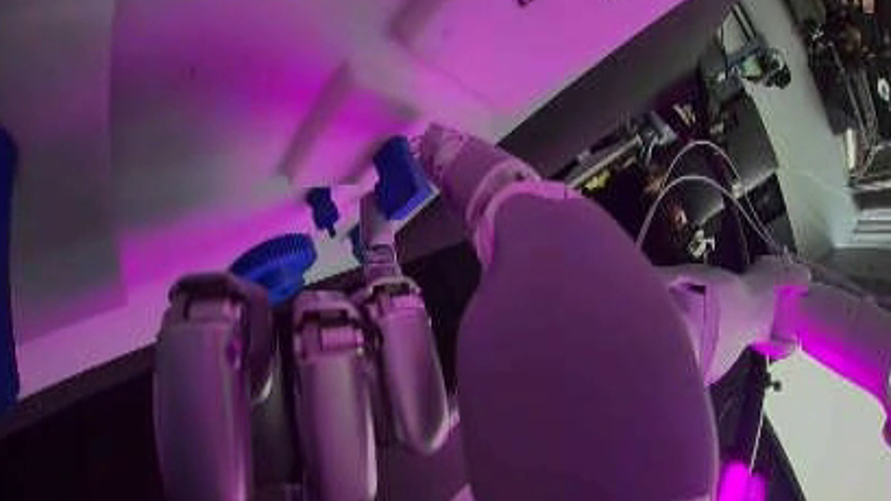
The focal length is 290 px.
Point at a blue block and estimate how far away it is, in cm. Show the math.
Pixel: (404, 186)
Endpoints: (380, 148), (411, 210)
Span in the image = √((411 − 380)² + (210 − 148)²) = 69 px
Physical span ≈ 2.8 cm
Distance from the camera = focal length × physical span ÷ span in the image = 290 × 2.8 ÷ 69 = 11.8 cm
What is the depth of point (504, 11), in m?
0.088
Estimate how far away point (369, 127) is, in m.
0.110
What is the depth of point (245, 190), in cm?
10.1
